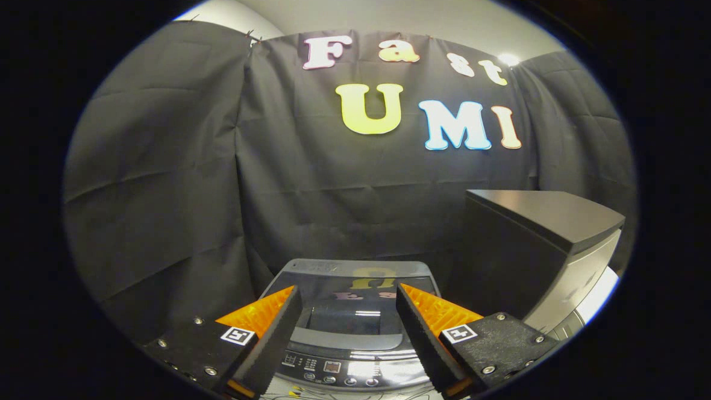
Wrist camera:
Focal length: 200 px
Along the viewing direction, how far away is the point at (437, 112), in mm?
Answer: Around 825mm.
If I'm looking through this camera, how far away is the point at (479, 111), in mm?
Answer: It's 789mm away.
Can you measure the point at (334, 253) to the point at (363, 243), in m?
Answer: About 0.146m, straight-line.
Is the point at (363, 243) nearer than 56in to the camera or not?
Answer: Yes.
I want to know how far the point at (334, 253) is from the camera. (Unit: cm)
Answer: Estimated at 87.6cm.
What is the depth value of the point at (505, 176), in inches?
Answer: Estimated at 33.0in.
